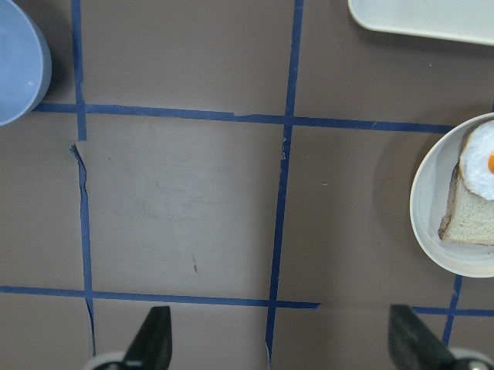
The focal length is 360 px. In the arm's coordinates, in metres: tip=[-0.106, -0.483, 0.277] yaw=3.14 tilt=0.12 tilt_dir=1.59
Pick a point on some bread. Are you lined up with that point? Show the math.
Bread: pixel (467, 223)
Where the gripper would land: (258, 182)
Offset right in the image ≈ 0.249 m
Offset up in the image ≈ -0.050 m
Image right, in the arm's axes = (cos(yaw), sin(yaw)) = (cos(3.14), sin(3.14)) = (-1.000, 0.002)
Image up, in the arm's axes = (-sin(yaw), cos(yaw)) = (-0.002, -1.000)
Move = offset right × image right + offset up × image up = 0.249 × (-1.000, 0.002) + (-0.050) × (-0.002, -1.000) = (-0.249, 0.050) m
New position = tip + move = (-0.106, -0.483) + (-0.249, 0.050) = (-0.355, -0.433) m
Length of the move = √((-0.249)² + 0.050²) = 0.254 m
Lined up (within 0.02 m)? 0.254 ≥ 0.02, so no
